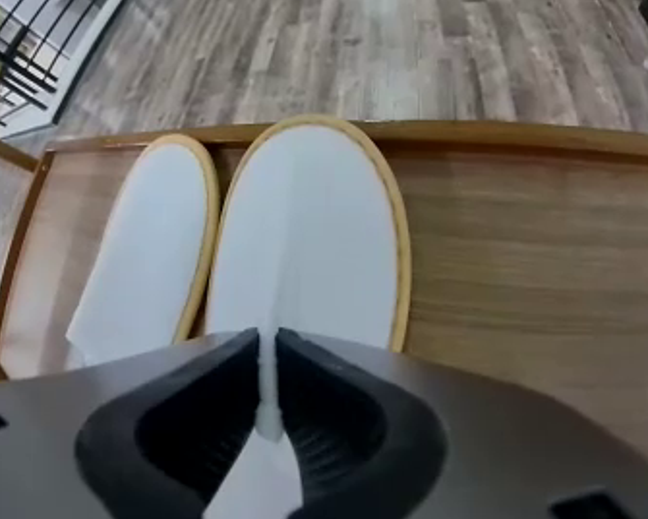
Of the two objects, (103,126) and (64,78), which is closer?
(103,126)

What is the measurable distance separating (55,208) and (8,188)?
3.22 meters

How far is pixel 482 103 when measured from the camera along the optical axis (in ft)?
2.57

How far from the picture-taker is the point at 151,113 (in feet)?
3.92

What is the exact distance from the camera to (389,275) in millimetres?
130

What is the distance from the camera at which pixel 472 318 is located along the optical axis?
0.13 m

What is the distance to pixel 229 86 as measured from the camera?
1.07m

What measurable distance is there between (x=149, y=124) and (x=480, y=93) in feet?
4.70

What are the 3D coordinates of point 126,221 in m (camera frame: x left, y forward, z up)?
(0.124, 0.159, 0.020)

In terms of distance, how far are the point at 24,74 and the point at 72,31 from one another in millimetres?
665

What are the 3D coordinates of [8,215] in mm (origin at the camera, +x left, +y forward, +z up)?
(2793, 1712, 229)

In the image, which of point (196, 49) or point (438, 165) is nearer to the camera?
point (438, 165)

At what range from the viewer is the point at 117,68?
1.42 meters

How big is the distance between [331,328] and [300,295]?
0.02 metres

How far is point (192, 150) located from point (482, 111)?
0.92 meters

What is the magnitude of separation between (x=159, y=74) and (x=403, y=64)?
1311 mm

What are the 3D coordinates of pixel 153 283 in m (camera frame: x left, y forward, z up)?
(0.094, 0.150, -0.017)

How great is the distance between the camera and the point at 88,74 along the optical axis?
1.57m

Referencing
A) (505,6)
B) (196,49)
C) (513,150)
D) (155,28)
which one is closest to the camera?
(513,150)

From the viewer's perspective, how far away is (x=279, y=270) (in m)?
0.13

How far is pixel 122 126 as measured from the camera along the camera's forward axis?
4.105 feet

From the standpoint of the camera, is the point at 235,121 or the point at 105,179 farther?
the point at 235,121

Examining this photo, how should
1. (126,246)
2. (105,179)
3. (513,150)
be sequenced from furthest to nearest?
(105,179), (126,246), (513,150)
